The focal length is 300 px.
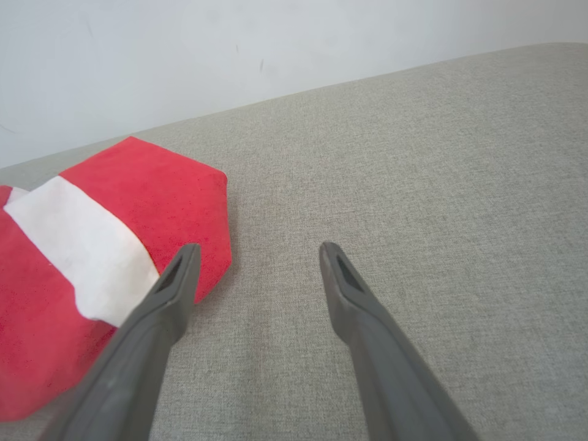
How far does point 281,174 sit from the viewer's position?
0.800ft

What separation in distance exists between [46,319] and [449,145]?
0.890ft

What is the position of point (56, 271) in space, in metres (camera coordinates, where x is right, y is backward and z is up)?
(-0.113, -0.132, -0.025)

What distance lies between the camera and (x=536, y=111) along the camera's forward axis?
24.8cm

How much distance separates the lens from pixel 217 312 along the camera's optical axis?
174 millimetres

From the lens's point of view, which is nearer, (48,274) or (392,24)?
(48,274)

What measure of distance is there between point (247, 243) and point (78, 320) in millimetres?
105

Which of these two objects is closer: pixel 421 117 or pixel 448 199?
pixel 448 199

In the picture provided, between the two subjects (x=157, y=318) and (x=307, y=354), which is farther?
(x=307, y=354)

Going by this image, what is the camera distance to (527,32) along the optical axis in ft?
1.527

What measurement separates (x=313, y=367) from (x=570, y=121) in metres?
0.262

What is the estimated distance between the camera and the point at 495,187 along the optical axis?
19.9cm

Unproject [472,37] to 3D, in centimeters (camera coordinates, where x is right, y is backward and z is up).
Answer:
(27.5, -47.2, 28.2)

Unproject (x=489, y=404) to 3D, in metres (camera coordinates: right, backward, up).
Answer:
(0.082, -0.130, -0.078)

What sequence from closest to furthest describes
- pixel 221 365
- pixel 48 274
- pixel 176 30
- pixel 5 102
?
pixel 48 274, pixel 221 365, pixel 176 30, pixel 5 102

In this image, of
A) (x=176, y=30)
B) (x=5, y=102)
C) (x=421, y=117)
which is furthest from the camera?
(x=5, y=102)

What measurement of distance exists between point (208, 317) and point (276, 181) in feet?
0.379

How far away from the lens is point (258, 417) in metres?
0.139

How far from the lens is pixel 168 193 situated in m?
0.172

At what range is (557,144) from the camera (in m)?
0.217

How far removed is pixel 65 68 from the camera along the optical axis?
486 mm

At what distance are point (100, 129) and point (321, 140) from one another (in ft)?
1.735

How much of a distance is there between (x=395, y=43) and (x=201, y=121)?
0.333 meters
